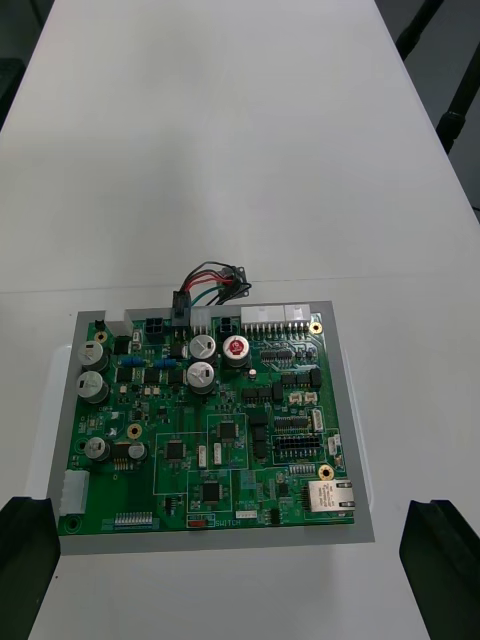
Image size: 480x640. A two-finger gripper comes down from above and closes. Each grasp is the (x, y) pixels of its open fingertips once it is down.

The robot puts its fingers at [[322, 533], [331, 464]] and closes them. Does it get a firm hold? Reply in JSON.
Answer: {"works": true}

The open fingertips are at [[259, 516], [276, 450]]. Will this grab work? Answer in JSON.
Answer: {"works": false, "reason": "misses"}

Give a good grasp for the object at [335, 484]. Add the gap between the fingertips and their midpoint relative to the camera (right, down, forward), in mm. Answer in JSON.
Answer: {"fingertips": [[325, 463], [331, 534]], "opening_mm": 39, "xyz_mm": [55, 104, 229]}

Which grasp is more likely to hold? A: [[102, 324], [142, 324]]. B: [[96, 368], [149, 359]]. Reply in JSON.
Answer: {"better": "A", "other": "misses"}

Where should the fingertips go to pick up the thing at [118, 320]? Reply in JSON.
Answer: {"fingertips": [[96, 330], [146, 323]]}

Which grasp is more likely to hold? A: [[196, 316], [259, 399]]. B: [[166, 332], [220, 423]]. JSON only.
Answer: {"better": "B", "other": "slips"}

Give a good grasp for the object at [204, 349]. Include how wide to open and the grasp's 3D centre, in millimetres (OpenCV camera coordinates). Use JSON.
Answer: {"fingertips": [[200, 317], [205, 424]], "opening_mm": 78, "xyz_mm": [-21, 32, 269]}

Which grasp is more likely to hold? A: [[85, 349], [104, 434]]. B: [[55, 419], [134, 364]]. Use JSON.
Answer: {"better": "B", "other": "blocked"}

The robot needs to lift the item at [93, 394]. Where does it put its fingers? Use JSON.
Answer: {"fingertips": [[61, 408], [127, 371]]}

